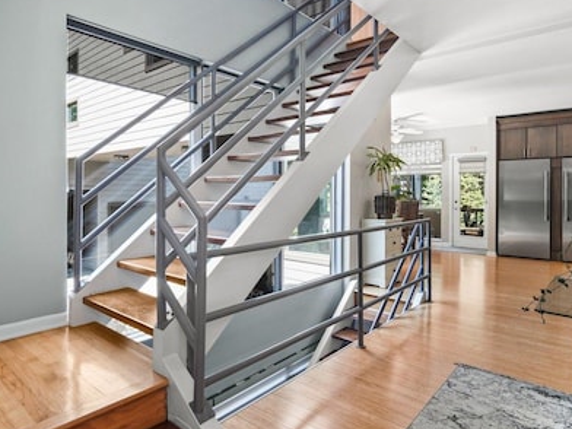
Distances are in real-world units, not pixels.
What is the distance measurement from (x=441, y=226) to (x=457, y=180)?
104cm

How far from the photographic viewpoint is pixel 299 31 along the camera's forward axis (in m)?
4.31

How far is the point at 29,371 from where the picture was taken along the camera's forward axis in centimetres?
200

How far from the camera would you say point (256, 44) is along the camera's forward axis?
391 centimetres

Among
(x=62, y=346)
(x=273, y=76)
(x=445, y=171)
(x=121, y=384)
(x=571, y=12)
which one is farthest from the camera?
(x=445, y=171)

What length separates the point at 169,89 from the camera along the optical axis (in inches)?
133

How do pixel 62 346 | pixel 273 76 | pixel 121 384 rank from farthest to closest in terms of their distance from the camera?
pixel 273 76
pixel 62 346
pixel 121 384

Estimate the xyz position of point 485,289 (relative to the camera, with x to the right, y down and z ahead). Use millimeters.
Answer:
(2451, 908, 4689)

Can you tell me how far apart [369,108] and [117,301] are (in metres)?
2.41

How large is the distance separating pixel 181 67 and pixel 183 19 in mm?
391

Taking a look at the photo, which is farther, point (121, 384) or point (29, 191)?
point (29, 191)

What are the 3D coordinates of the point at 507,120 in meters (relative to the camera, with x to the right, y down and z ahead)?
(4.10, -1.75, 6.90)

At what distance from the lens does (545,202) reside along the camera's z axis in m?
6.45

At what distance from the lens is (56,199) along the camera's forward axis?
2.59 m

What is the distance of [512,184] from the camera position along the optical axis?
6.79 m

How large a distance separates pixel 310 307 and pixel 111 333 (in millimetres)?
2568

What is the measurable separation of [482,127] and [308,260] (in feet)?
16.4

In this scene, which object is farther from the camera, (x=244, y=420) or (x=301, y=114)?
(x=301, y=114)

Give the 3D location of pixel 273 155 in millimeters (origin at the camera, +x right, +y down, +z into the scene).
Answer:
(-74, -394, 2534)

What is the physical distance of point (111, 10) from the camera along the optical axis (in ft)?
9.12

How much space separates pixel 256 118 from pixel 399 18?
1.84m

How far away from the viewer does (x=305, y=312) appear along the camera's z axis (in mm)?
4567
